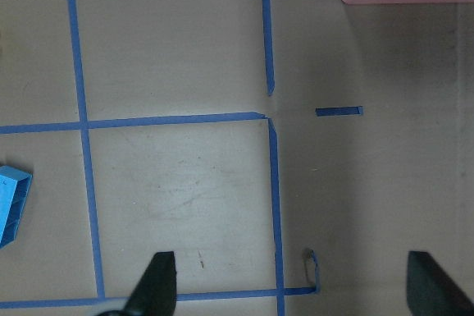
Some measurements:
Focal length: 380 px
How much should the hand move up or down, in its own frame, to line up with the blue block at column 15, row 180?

down: 5.0 centimetres

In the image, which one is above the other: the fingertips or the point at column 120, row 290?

the fingertips

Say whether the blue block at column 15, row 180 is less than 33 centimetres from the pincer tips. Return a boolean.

false

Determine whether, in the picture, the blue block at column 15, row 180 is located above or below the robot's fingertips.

above

